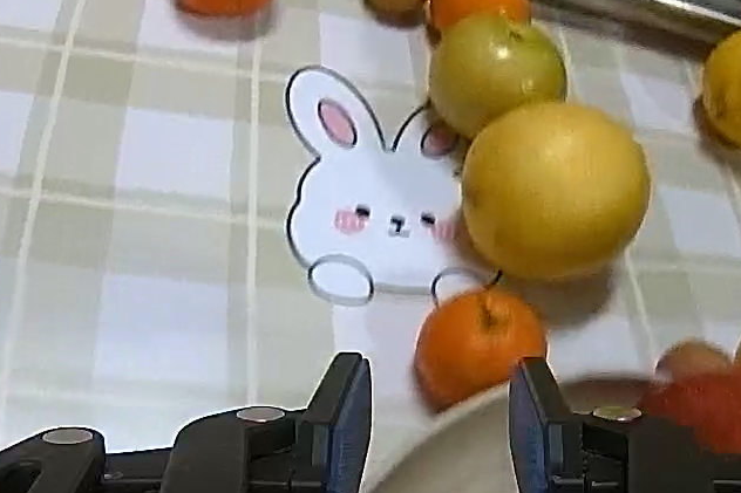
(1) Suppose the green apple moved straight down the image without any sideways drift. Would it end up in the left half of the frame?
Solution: No
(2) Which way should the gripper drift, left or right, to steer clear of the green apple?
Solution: Left
